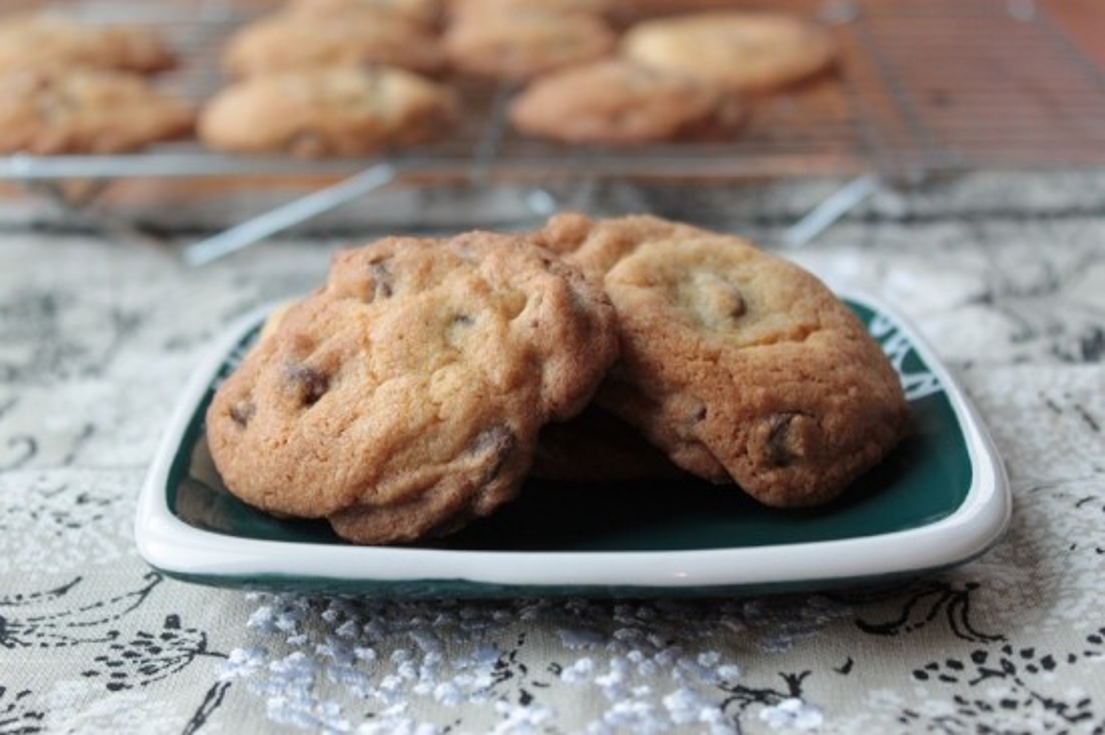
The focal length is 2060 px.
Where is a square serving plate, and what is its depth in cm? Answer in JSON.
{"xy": [605, 517], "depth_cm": 36.6}
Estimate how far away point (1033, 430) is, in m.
0.426
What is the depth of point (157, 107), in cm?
60.2
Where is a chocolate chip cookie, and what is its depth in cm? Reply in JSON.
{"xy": [412, 386], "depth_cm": 35.0}
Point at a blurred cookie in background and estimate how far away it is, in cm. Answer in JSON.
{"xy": [328, 113], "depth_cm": 57.3}
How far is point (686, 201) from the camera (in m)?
0.601
